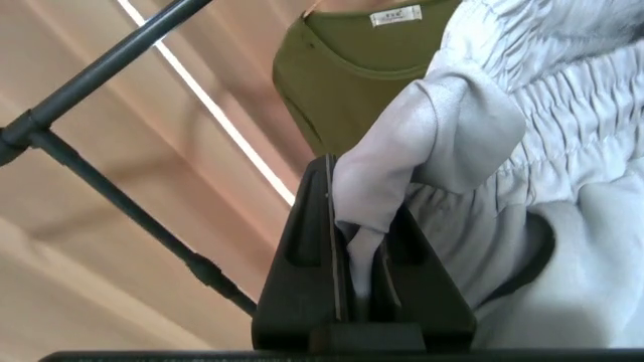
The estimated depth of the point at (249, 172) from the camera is 61.9 centimeters.
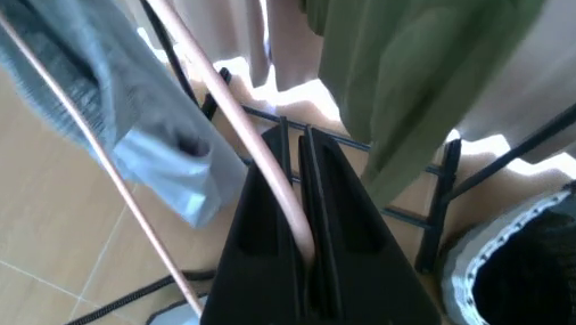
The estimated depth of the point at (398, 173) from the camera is 48.6 centimeters.
